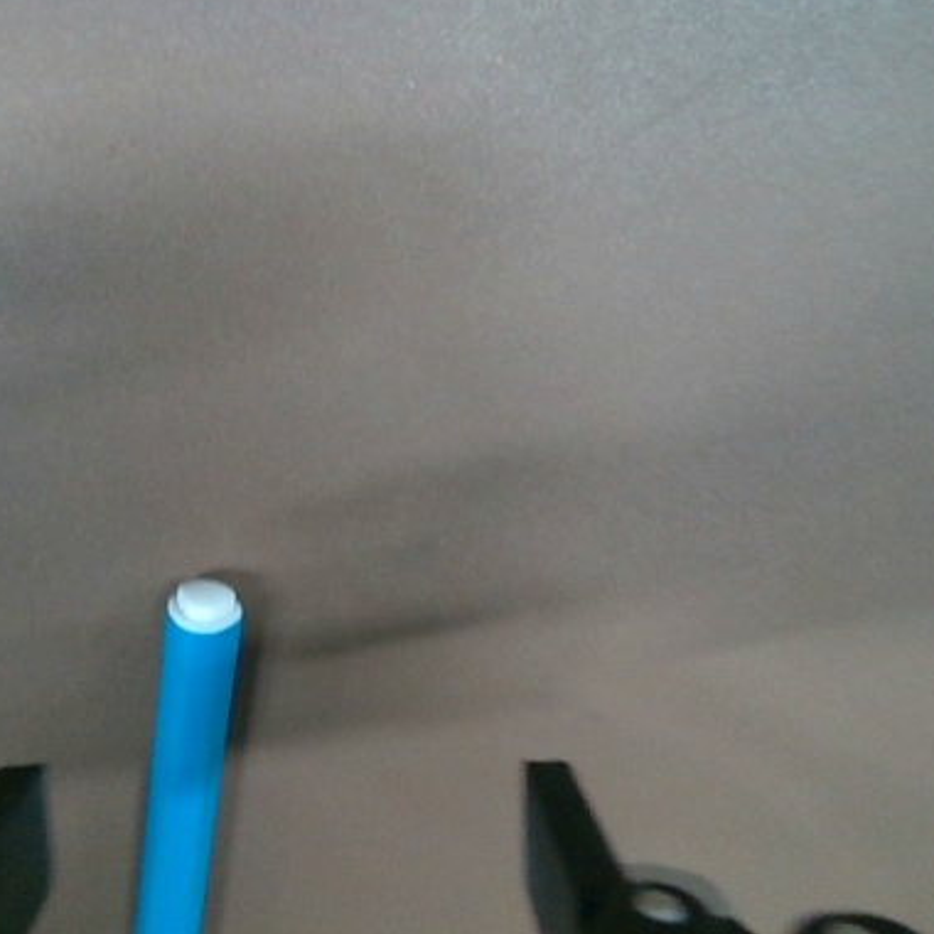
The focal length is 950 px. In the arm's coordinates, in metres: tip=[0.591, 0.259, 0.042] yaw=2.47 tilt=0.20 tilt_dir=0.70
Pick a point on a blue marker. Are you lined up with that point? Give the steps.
Blue marker: pixel (202, 637)
Where the gripper would land: (304, 652)
Error right in the picture ~ -0.019 m
Error up in the picture ~ 0.011 m
Picture right, in the arm's axes = (cos(yaw), sin(yaw)) = (cos(2.47), sin(2.47)) = (-0.783, 0.622)
Picture up, in the arm's axes = (-sin(yaw), cos(yaw)) = (-0.622, -0.783)
Move = error right * picture right + error up * picture up = -0.019 * (-0.783, 0.622) + 0.011 * (-0.622, -0.783) = (0.008, -0.020) m
New position = tip + move = (0.591, 0.259) + (0.008, -0.020) = (0.599, 0.239) m
Length of the move = sqrt(0.008**2 + (-0.020)**2) = 0.022 m
Lined up (within 0.02 m)? 0.022 >= 0.02, so no
